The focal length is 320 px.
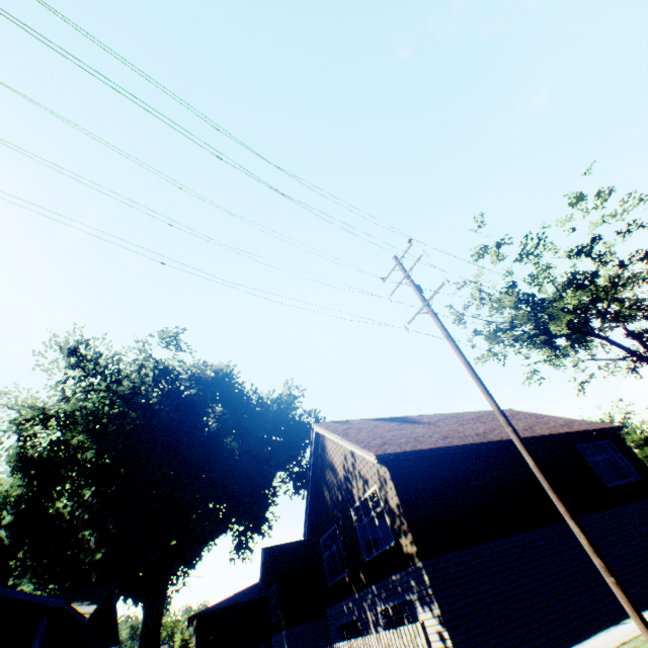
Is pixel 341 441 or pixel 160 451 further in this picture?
pixel 160 451

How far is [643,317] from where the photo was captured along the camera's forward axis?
94.0 feet

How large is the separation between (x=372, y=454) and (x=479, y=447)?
17.1 ft

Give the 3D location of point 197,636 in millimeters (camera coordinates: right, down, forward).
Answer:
(-14651, 36303, 37656)

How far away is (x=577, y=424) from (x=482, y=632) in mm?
13725

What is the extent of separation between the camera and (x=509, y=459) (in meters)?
14.5

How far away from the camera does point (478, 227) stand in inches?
1061

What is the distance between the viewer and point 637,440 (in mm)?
37875

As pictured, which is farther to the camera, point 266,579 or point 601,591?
point 266,579

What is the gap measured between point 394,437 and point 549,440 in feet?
26.3

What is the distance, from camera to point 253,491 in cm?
3756

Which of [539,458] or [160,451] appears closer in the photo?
[539,458]

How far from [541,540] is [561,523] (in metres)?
1.52

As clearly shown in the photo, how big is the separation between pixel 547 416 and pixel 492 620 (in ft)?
49.8

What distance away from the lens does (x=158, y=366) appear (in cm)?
3384

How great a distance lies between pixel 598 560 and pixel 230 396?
1273 inches

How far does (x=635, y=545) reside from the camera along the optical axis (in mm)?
13234

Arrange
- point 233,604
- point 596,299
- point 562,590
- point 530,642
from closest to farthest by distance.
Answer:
point 530,642, point 562,590, point 596,299, point 233,604

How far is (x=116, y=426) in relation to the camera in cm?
2841

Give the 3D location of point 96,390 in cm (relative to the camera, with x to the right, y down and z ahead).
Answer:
(-2006, 585, 2859)

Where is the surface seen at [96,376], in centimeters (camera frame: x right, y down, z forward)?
(-2017, 463, 2875)

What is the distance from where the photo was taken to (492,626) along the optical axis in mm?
9695

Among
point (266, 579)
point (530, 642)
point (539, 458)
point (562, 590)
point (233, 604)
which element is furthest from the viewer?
point (233, 604)
